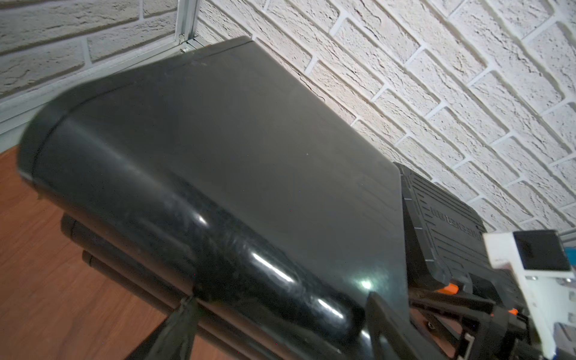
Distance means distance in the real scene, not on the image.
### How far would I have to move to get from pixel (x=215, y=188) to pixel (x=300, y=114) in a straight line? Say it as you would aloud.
five inches

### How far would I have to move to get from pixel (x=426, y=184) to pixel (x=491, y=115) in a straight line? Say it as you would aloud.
eight inches

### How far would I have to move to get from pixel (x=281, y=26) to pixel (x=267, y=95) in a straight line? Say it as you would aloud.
fifteen inches

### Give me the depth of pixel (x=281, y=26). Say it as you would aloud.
eighteen inches

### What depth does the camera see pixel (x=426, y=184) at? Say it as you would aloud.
nineteen inches

